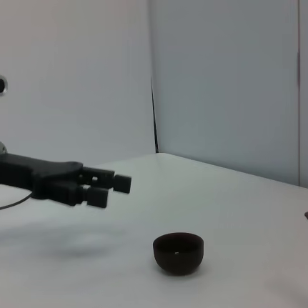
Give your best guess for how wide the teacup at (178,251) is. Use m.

0.048

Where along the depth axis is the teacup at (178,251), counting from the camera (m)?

0.451

